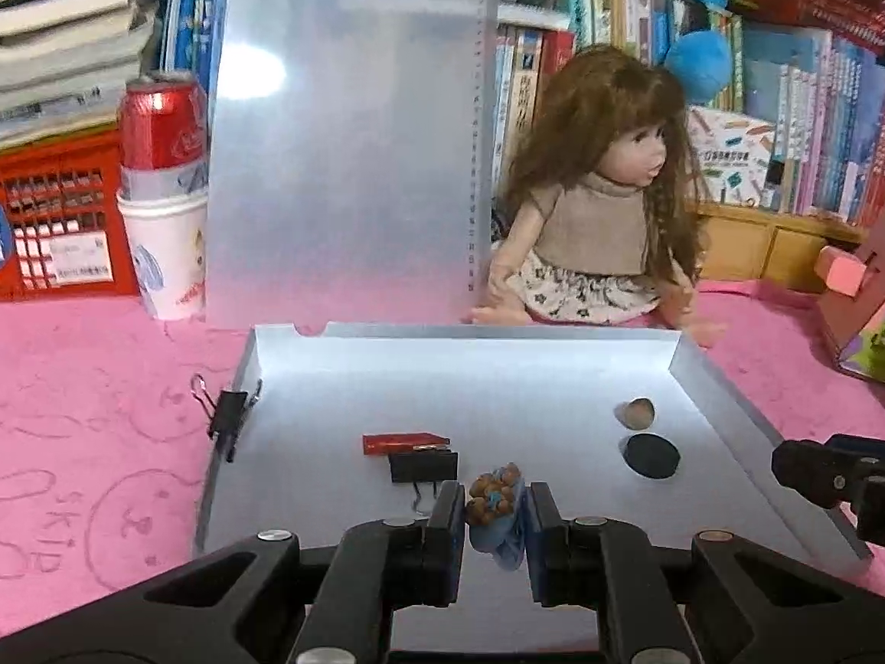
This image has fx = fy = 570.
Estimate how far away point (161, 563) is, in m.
0.210
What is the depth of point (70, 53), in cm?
29.4
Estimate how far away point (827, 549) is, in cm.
24.9
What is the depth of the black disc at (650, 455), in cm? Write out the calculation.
Actual span ≈ 3.3 cm
Endpoints: (625, 443), (676, 468)
Apparent span = √((676 - 625)² + (468 - 443)²) = 57 px
Distance from the camera = focal length × actual span / apparent span = 570 × 3.3 / 57 = 33.0 cm
